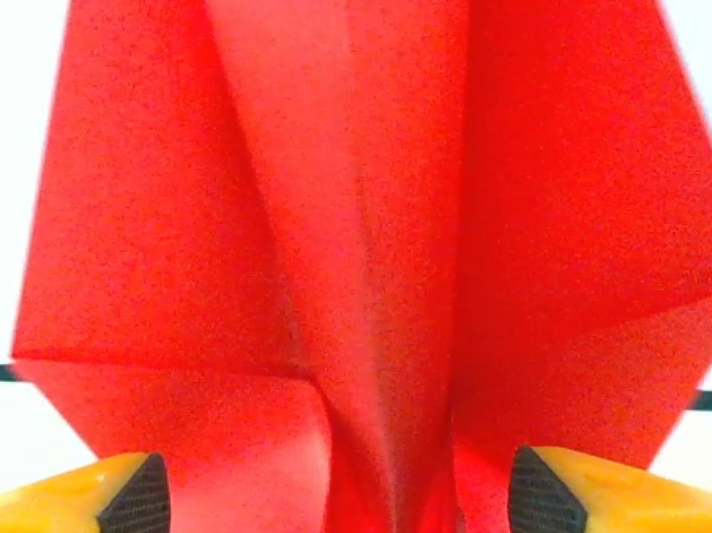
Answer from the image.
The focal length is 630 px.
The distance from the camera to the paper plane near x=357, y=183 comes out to 7.8 centimeters.
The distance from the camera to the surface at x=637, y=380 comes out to 10.2 centimeters.
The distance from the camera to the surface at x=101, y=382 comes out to 10.5 centimeters.
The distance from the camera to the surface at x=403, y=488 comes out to 9.7 centimeters.
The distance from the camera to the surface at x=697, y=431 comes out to 12.3 centimeters.
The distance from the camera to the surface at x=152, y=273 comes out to 10.3 centimeters.
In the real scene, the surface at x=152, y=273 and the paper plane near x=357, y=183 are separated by 4.3 centimeters, point to point.
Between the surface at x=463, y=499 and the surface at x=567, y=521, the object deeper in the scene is the surface at x=463, y=499.
